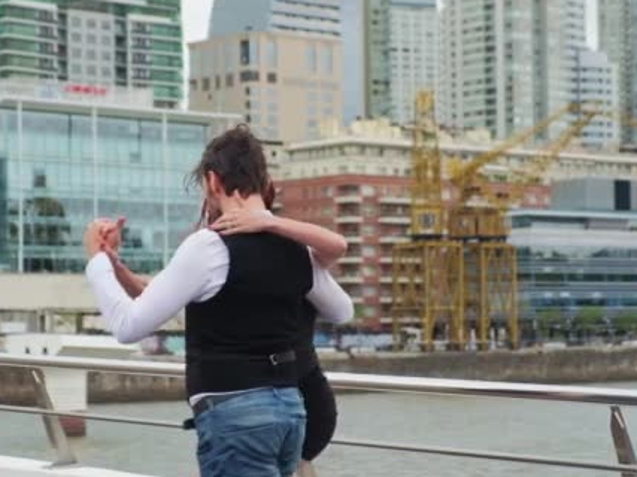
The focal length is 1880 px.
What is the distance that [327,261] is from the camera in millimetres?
3699

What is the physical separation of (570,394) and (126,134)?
3000 inches

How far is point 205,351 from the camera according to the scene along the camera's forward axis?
11.7 ft

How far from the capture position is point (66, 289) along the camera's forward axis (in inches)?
2680

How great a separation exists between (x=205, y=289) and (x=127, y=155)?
75.9 metres

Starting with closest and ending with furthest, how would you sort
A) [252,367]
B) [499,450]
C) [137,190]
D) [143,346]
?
[252,367], [499,450], [143,346], [137,190]

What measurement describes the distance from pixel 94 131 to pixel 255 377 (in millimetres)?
75568

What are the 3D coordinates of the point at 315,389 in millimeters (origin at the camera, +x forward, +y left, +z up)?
(3694, 6, -298)

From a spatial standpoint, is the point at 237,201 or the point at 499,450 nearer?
the point at 237,201

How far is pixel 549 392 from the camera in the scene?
393cm

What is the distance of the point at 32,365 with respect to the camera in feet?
17.3

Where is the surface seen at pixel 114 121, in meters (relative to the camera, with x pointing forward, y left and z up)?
(79.38, 8.62, 4.94)

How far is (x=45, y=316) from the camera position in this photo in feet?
225

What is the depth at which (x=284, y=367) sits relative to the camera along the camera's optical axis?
3.56 m

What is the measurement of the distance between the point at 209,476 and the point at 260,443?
133 millimetres

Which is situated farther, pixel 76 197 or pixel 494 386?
pixel 76 197

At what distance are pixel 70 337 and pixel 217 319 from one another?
141 feet

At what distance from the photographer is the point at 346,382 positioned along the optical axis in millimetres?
4382

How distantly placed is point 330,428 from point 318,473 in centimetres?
94

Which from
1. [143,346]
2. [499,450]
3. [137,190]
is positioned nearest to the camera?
[499,450]

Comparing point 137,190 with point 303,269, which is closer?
point 303,269

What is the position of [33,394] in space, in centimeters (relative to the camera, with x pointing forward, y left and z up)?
(543, 82, -45)

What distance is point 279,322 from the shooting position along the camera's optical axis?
11.7ft
